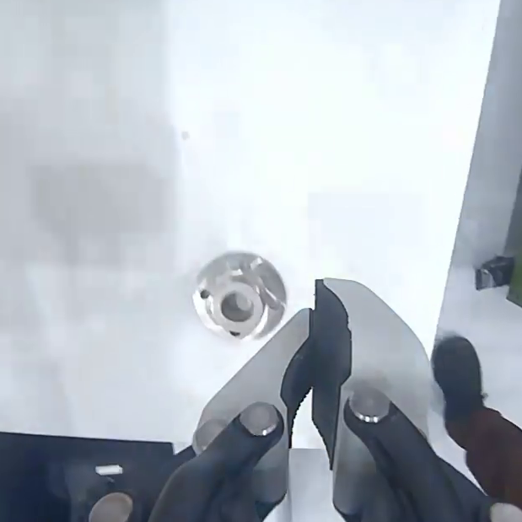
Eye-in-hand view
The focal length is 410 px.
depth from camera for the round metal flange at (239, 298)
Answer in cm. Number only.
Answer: 23.6
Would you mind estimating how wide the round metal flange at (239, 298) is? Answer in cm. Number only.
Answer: 5.7
